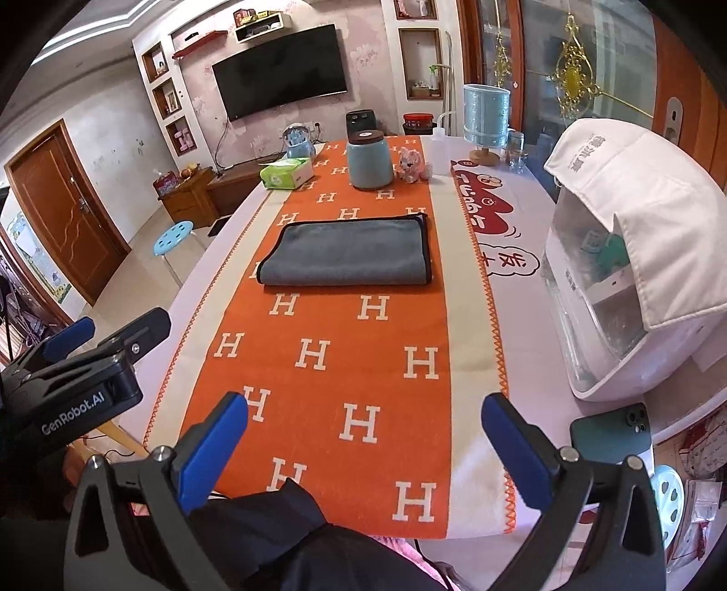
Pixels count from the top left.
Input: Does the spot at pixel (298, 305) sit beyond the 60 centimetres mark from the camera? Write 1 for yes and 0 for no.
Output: 0
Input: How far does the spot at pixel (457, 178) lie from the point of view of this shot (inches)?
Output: Depth: 26.2 inches.
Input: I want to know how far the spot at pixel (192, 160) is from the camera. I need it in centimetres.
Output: Maybe 217.9 centimetres.
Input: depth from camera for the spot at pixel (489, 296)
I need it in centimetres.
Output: Maybe 40.8 centimetres.
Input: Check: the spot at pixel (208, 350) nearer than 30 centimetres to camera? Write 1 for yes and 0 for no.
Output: 0
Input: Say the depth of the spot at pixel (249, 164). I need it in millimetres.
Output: Approximately 2227 millimetres.
